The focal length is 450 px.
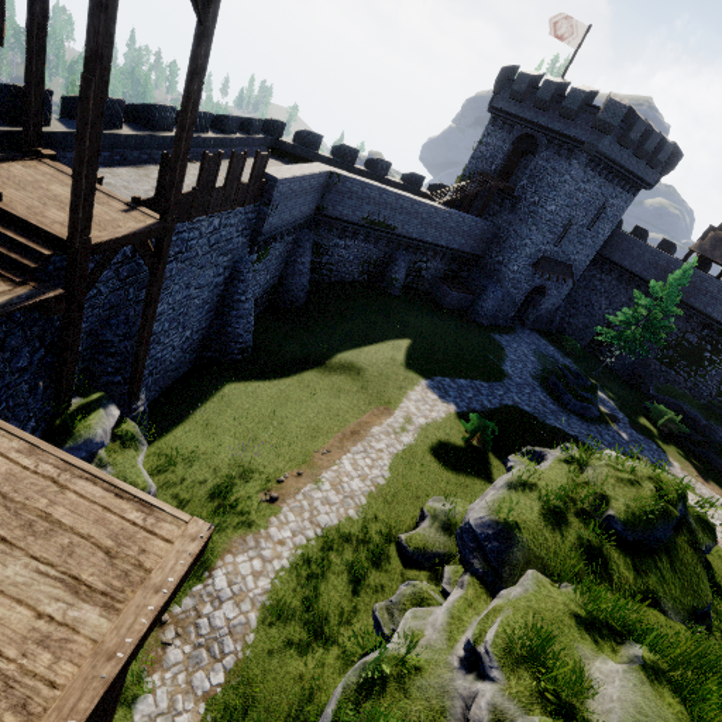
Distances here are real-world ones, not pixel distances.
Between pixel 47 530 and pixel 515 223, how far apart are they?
36.7 meters

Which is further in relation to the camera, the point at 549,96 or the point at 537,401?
the point at 549,96

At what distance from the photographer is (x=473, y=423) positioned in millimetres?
21165

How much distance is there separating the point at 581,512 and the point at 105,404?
1280 centimetres

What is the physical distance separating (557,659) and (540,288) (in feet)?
124

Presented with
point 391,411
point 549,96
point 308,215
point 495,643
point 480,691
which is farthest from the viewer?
point 549,96

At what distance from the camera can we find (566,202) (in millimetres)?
33866

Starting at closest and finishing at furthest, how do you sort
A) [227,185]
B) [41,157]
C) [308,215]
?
[41,157], [227,185], [308,215]

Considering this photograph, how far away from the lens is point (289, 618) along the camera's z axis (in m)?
10.9

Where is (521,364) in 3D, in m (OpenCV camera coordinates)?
(11.37, 0.28, 32.24)

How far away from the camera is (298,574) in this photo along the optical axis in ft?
39.1

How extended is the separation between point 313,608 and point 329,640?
2.85ft

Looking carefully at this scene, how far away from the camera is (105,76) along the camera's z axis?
7535 millimetres

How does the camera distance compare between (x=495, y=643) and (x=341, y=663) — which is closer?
(x=495, y=643)

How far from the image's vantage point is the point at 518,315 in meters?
41.5

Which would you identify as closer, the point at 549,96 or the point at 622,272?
the point at 549,96

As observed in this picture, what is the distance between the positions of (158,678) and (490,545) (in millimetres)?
7604

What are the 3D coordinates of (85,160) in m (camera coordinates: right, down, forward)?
(-4.87, -3.54, 7.97)

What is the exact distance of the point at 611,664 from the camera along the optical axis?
7.35m

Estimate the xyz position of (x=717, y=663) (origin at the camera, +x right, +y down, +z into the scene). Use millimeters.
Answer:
(6746, 5741, 8550)

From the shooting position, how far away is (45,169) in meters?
11.3

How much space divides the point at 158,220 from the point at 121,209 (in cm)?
88

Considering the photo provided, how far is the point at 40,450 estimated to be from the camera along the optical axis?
5660 mm
